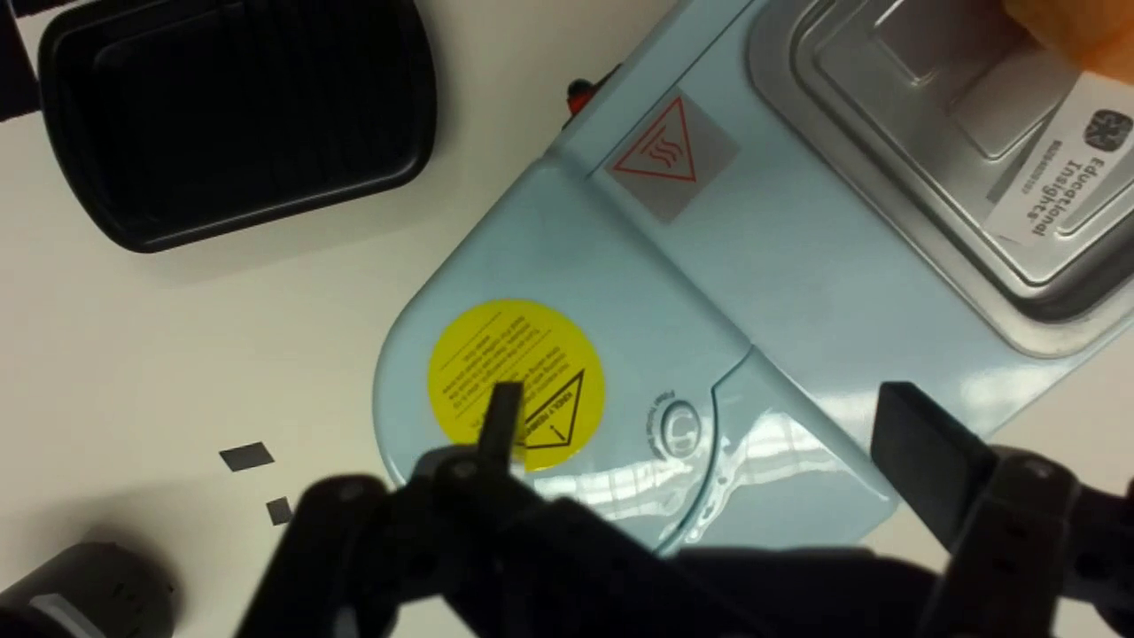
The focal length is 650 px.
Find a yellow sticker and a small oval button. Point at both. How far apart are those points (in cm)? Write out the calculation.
Yellow sticker: pixel (496, 363), depth ≈ 23.1 cm
Small oval button: pixel (681, 429), depth ≈ 22.7 cm
Gap across the image ≈ 6.9 cm
Depth gap = 23.1 − 22.7 = 0.4 cm
Straight-line distance = √(gap across the image² + depth gap²) = √(6.9² + 0.4²) = 6.9 cm
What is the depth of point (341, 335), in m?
0.459
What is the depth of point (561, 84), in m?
0.405
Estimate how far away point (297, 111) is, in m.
0.412
